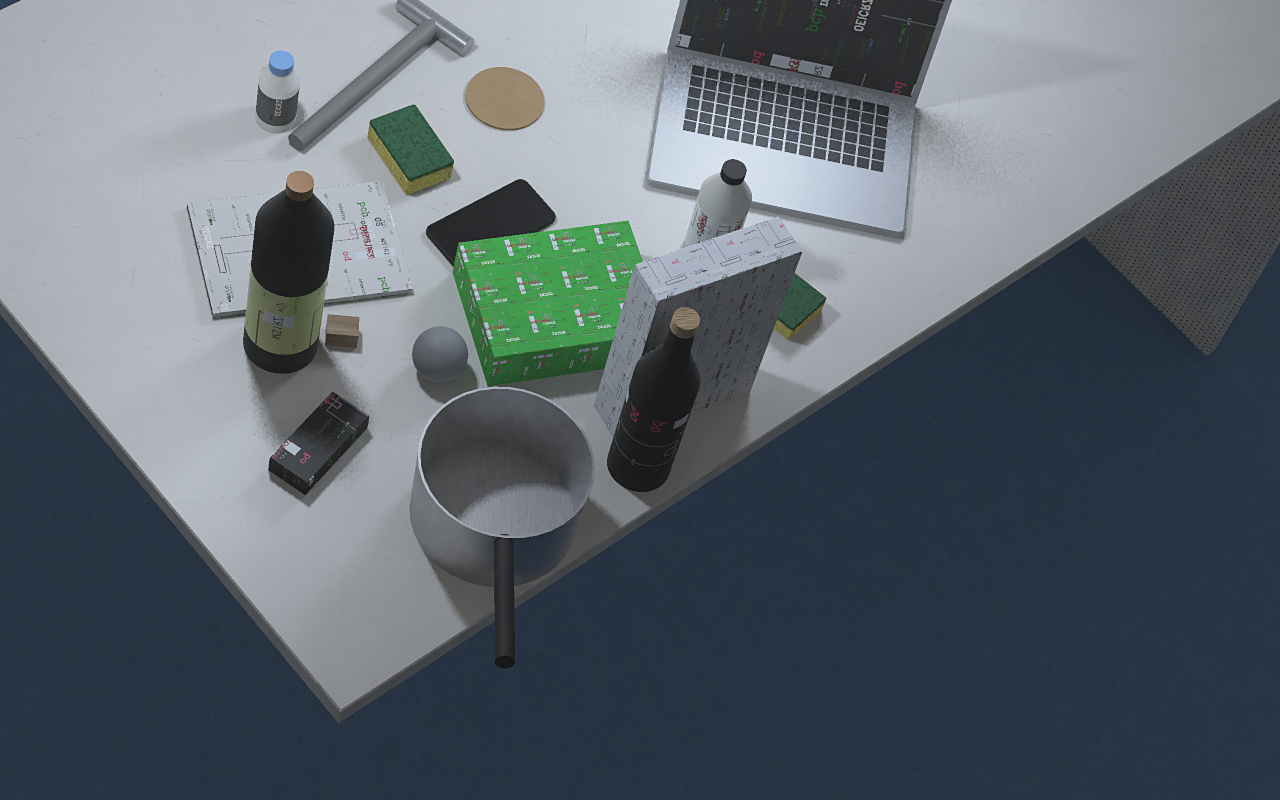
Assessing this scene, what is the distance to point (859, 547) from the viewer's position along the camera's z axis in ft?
14.090

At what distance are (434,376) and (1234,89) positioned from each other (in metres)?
1.236

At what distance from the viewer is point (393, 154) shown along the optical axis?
3.464 metres

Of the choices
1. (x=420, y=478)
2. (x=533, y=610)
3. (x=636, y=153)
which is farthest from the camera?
(x=533, y=610)

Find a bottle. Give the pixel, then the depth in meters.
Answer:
(720, 204), 3.395 meters

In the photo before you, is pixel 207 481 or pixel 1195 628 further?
pixel 1195 628

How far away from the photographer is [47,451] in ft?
13.579

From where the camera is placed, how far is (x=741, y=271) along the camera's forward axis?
123.52 inches

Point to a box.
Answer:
[318,443]

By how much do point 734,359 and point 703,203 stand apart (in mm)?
218

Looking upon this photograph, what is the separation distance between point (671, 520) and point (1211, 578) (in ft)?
2.799

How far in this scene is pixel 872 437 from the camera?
14.475 ft

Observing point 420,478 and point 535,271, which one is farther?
point 535,271

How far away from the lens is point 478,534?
3098 millimetres

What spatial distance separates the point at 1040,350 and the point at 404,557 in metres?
1.671

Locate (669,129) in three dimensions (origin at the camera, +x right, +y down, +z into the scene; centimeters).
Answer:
(3.8, -34.5, 359.2)

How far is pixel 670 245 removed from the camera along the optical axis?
137.99 inches

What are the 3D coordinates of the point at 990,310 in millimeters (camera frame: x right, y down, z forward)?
(571, -146, 4593)

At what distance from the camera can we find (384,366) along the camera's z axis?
131.13 inches
